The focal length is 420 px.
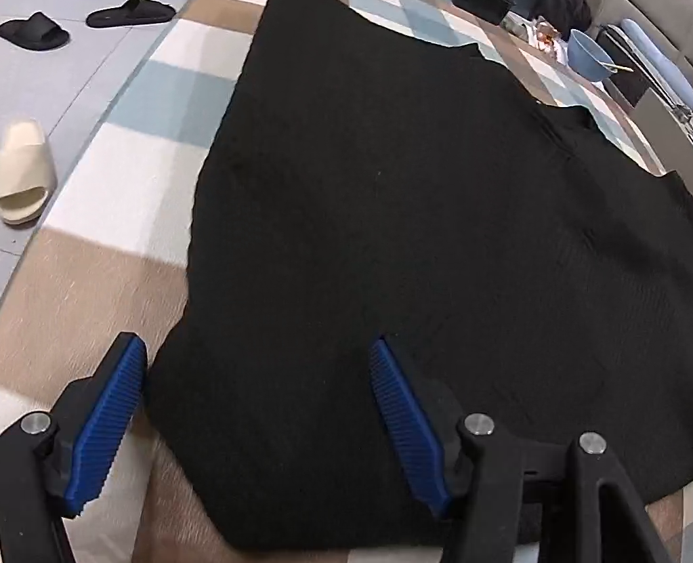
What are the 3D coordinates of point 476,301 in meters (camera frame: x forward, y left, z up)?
(0.180, -0.058, -0.010)

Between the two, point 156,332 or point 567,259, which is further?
point 567,259

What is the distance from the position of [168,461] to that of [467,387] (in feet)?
0.366

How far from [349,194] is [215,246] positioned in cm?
6.4

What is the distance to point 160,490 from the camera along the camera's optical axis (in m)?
0.105

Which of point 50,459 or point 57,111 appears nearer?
point 50,459

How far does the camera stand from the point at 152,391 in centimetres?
11.2

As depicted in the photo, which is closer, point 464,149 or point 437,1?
point 464,149

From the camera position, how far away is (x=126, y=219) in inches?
5.73

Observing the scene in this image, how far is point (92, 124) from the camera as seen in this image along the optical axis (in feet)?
2.422

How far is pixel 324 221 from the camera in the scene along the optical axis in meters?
0.163

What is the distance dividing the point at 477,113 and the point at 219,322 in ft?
0.744

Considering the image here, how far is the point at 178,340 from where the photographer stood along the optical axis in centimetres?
11.9

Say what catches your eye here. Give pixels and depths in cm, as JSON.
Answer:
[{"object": "blue bowl", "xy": [589, 54], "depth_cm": 89.7}, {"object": "black garment", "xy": [439, 227], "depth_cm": 19.3}, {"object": "checked cover", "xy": [135, 146], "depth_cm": 16.2}]

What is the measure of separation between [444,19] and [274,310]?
45.1 cm

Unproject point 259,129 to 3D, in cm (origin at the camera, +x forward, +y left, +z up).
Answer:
(16.9, 3.6, 6.6)

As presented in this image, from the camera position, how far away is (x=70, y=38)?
854 mm

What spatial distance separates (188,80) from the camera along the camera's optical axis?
0.639 feet
